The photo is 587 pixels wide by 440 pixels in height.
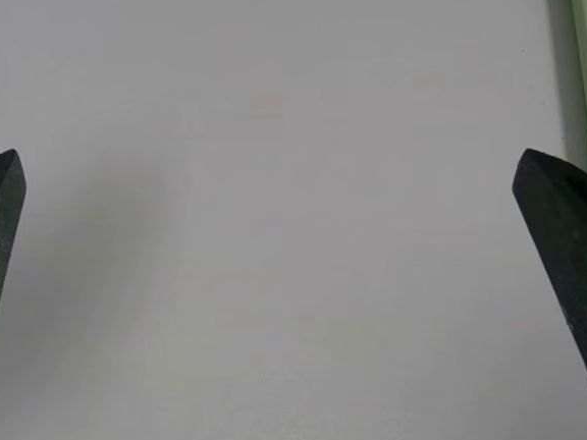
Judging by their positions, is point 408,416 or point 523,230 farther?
point 523,230

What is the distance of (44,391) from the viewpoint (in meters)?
0.24

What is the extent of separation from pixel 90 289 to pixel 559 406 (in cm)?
19.6

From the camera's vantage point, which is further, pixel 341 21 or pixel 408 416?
pixel 341 21

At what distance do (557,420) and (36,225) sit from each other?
0.23 metres

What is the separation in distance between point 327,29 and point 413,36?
0.136 feet

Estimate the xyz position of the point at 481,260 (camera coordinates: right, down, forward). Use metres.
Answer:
(0.079, 0.017, 0.294)

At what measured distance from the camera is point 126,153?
273mm

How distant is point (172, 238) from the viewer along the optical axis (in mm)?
268

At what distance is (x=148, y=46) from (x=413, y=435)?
0.650ft

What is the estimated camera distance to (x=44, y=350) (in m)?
0.25

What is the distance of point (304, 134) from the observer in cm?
29.3

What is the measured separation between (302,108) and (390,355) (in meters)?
0.11

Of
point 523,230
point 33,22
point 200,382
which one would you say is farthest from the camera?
point 523,230

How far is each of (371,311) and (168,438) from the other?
9.6 centimetres

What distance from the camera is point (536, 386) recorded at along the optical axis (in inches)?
11.21

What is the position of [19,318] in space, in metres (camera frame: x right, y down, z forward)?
(-0.107, 0.039, 0.248)

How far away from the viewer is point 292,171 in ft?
0.94

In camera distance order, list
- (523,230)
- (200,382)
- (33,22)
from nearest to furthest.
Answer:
(200,382)
(33,22)
(523,230)

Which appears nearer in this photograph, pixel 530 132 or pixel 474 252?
pixel 474 252

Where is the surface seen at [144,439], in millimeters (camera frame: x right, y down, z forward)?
(-57, 83, 247)

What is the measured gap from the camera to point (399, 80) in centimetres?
30.9

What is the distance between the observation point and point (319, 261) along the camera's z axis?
27.9cm
